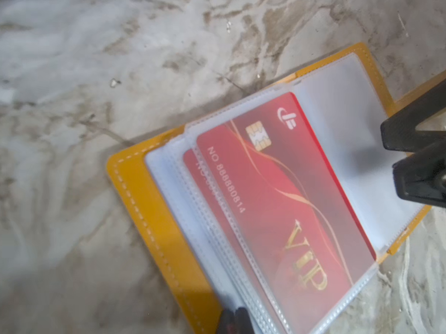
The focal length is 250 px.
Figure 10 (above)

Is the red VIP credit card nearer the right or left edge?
right
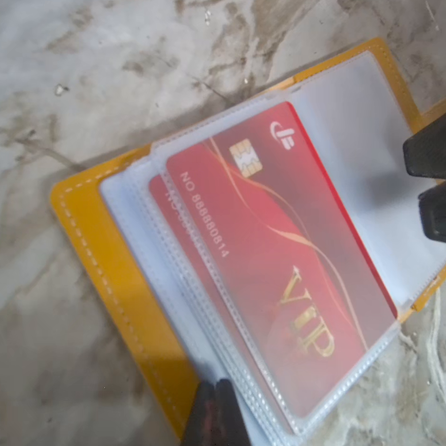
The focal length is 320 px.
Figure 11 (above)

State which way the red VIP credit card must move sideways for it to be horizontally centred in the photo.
left
